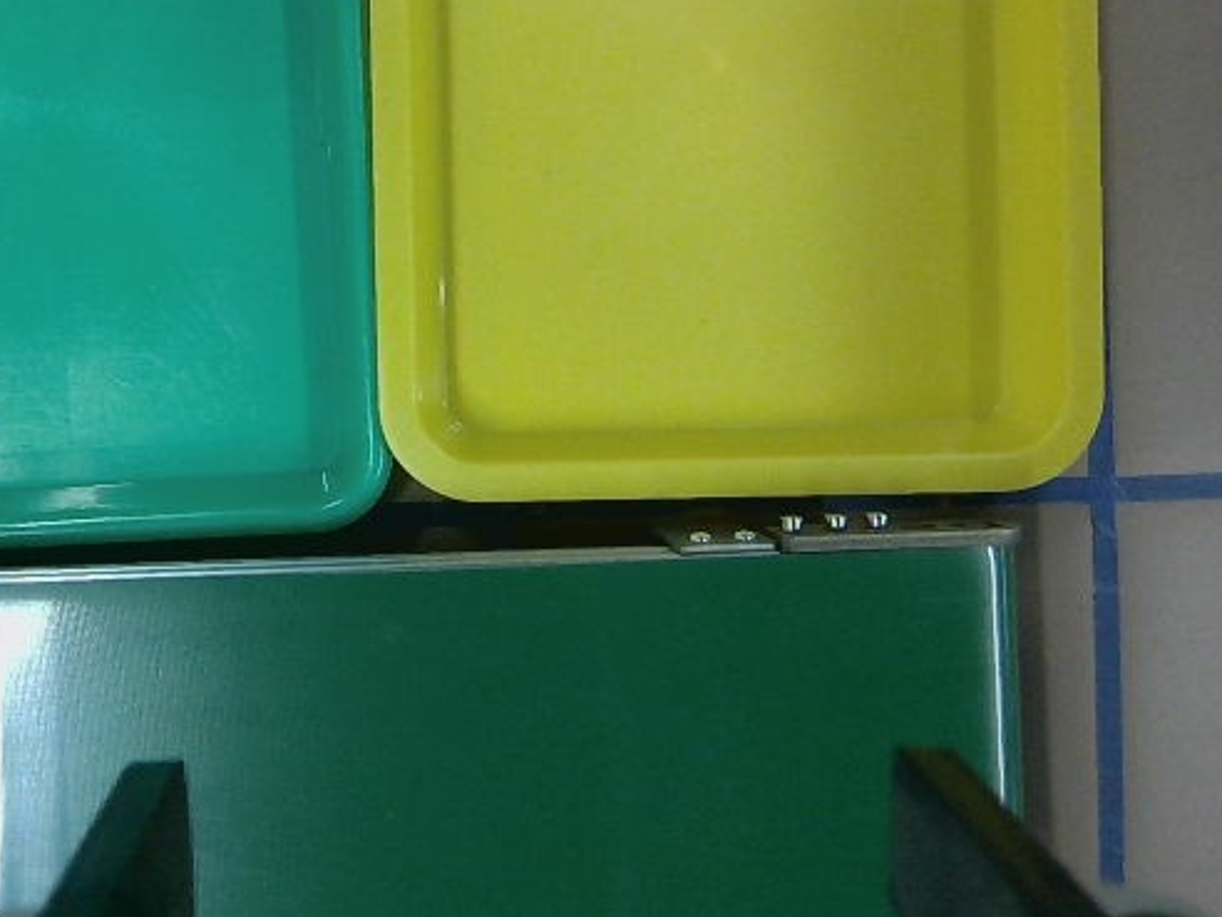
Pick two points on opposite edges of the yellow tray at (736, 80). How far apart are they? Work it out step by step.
Actual size ≈ 26.3 cm
Edge pixels: (377, 135), (1097, 123)
Size in pixels = sqrt((1097 - 377)^2 + (135 - 123)^2) = 720 px
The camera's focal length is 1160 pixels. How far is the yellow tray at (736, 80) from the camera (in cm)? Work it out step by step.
Distance = focal length * actual size / size in pixels = 1160 * 26.3 / 720 = 42.4 cm
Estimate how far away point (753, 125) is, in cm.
44.7
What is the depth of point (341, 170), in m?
0.432
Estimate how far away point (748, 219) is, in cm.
44.8
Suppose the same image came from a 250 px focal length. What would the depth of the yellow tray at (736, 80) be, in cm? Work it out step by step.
Distance = focal length * actual size / size in pixels = 250 * 26.3 / 720 = 9.1 cm
